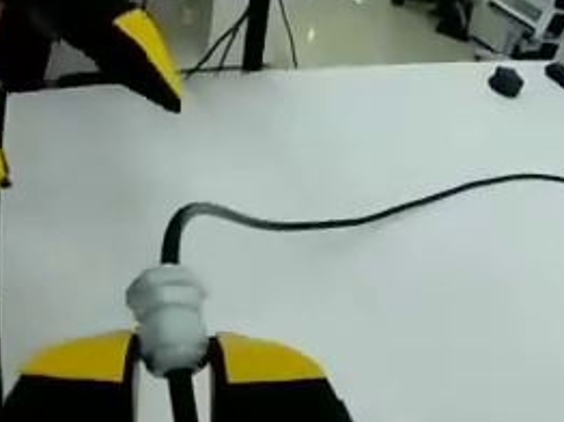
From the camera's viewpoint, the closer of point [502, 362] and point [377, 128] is point [502, 362].
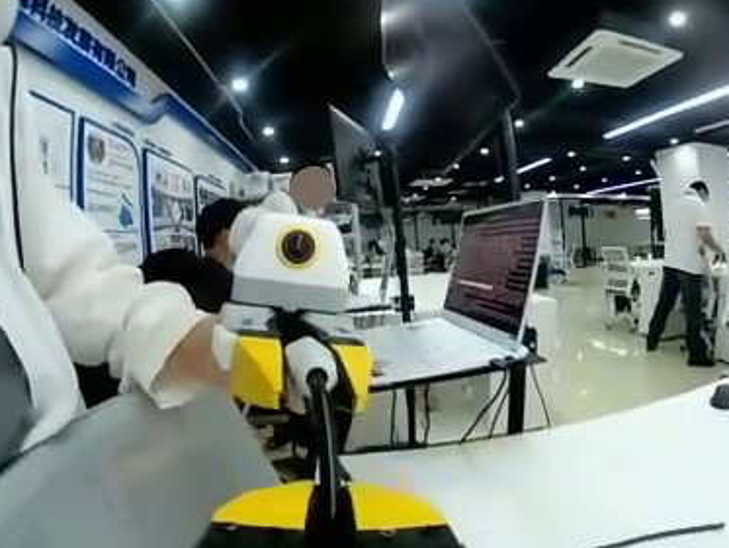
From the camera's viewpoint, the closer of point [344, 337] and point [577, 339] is point [344, 337].
